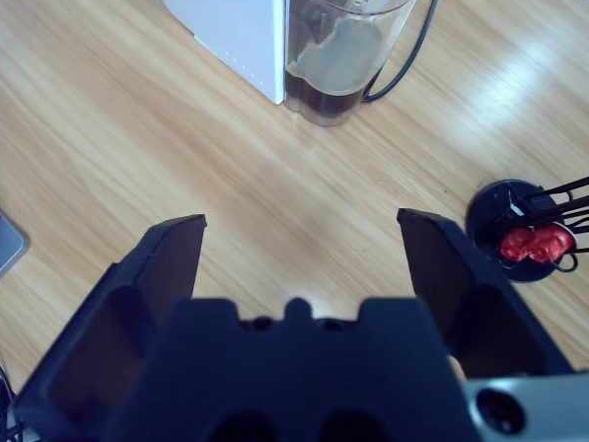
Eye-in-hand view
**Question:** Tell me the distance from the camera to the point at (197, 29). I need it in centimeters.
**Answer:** 31.1 cm from the camera.

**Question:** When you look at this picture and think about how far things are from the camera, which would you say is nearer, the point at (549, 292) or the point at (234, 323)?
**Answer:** The point at (234, 323) sits closer.

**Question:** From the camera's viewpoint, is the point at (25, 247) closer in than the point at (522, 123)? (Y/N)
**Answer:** Y

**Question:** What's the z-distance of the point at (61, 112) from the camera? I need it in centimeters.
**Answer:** Depth: 30.9 cm.

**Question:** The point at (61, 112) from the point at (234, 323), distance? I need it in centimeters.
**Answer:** My estimate is 37.0 cm.

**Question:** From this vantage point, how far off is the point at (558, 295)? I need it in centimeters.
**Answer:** Estimated at 30.3 cm.

